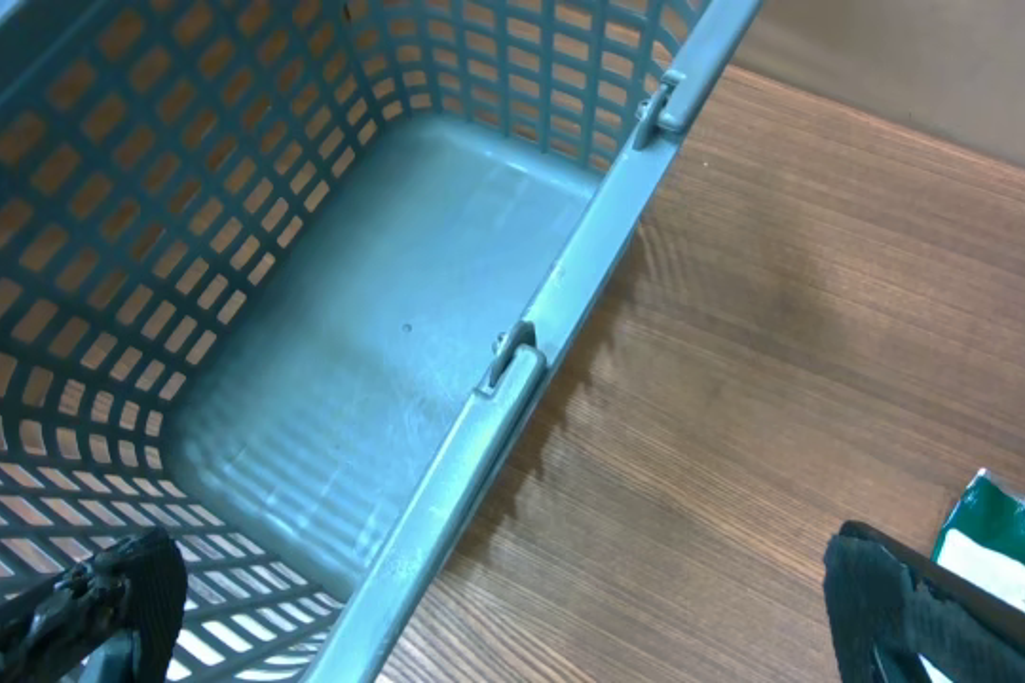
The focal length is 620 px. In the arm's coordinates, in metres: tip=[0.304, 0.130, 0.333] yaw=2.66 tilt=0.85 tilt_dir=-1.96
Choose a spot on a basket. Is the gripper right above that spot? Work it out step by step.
Basket: at (270, 209)
Going straight down, the gripper lands at: (557, 587)
Offset right in the image ≈ -0.203 m
Offset up in the image ≈ 0.254 m
Image right, in the arm's axes = (cos(yaw), sin(yaw)) = (cos(2.66), sin(2.66)) = (-0.886, 0.463)
Image up, in the arm's axes = (-sin(yaw), cos(yaw)) = (-0.463, -0.886)
Move = offset right · image right + offset up · image up = -0.203 · (-0.886, 0.463) + 0.254 · (-0.463, -0.886) = (0.062, -0.319) m
Goal = tip + move = (0.304, 0.130) + (0.062, -0.319) = (0.366, -0.189) m
Length of the move = √(0.062² + (-0.319)²) = 0.325 m
Lined up (within 0.02 m)? 0.325 ≥ 0.02, so no
